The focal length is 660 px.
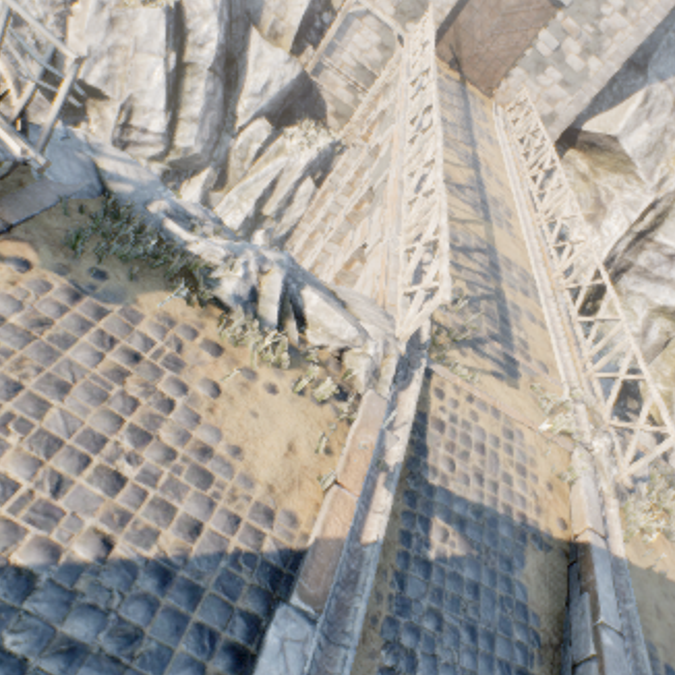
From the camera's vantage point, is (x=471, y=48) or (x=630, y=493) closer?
(x=630, y=493)

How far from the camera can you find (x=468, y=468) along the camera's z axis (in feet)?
27.6

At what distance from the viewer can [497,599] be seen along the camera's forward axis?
24.5 ft

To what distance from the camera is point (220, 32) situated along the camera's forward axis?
73.9ft

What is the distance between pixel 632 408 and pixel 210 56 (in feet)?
64.2

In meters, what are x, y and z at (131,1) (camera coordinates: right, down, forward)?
(-6.24, -10.51, 22.18)

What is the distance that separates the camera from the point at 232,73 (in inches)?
946

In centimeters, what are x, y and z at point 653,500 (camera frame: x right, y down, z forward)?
(528, 272, 1033)

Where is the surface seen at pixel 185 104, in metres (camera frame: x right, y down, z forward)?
(-4.84, -7.69, 23.12)

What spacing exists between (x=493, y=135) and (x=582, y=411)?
1267cm

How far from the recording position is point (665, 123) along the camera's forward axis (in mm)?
24039

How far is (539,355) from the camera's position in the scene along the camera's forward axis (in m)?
11.4

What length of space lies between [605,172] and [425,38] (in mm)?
9959

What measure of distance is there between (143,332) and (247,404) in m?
1.19

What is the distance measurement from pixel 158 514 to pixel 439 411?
4337 mm

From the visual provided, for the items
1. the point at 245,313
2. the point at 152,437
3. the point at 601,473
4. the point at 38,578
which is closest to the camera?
the point at 38,578

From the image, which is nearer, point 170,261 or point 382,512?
point 382,512

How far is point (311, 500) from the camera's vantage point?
20.9 ft

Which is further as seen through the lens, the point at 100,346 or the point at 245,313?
the point at 245,313

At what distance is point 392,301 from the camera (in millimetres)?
9526

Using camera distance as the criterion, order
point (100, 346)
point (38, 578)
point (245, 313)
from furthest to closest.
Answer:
point (245, 313) > point (100, 346) > point (38, 578)

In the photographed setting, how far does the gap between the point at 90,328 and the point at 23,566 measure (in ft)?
7.68

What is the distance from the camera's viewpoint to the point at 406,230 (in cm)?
1090
